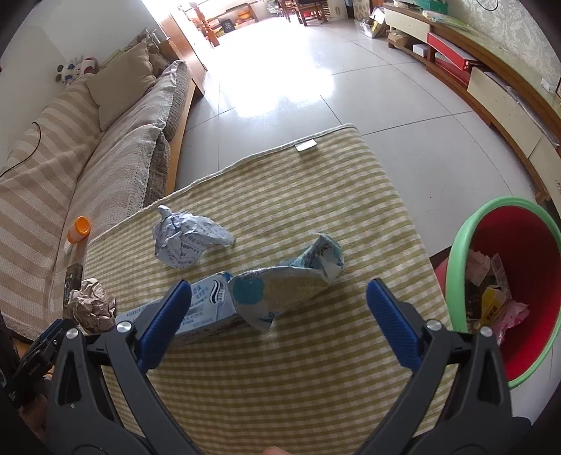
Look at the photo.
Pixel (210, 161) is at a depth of 999 mm.
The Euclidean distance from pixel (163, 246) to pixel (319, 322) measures 158 mm.
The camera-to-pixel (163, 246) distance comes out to 186 mm.
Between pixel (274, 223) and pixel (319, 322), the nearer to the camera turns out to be pixel (319, 322).
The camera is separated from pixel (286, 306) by 145 mm.
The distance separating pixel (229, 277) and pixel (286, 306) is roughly 49 mm.
